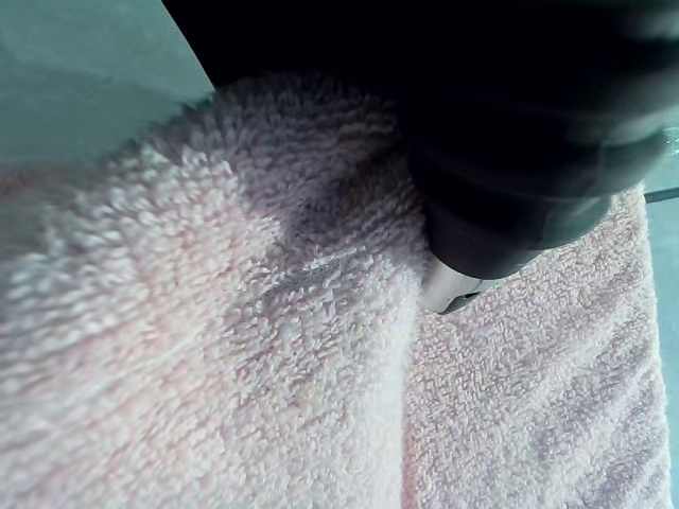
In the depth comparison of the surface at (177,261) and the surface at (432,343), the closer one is the surface at (177,261).
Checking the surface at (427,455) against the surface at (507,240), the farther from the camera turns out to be the surface at (427,455).
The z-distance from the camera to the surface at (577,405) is 13cm.
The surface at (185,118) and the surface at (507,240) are 7cm apart.
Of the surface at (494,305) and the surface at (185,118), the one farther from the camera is the surface at (494,305).
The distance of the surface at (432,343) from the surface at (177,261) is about 8cm.
